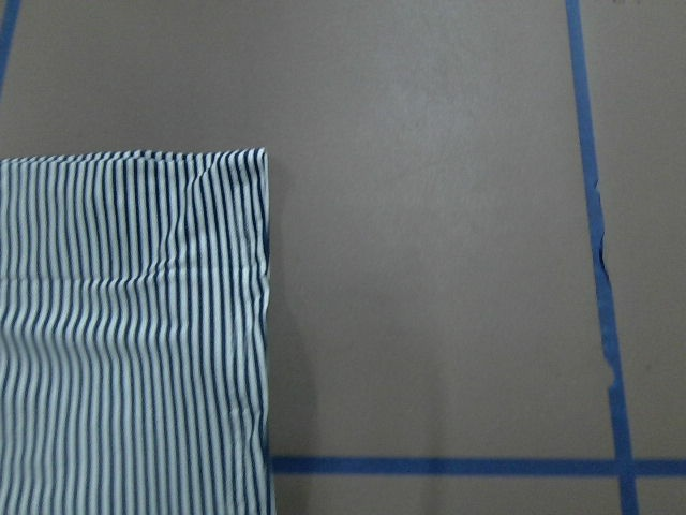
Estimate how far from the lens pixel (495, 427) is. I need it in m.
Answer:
Depth: 0.292 metres.
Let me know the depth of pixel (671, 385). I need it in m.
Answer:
0.293 metres or so.
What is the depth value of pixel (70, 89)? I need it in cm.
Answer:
The camera is 36.6 centimetres from pixel (70, 89).
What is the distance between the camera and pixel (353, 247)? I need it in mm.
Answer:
Around 325 millimetres.
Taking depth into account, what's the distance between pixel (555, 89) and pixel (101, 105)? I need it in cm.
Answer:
Straight line: 32.6 centimetres.
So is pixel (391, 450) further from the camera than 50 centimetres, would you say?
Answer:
Nope.
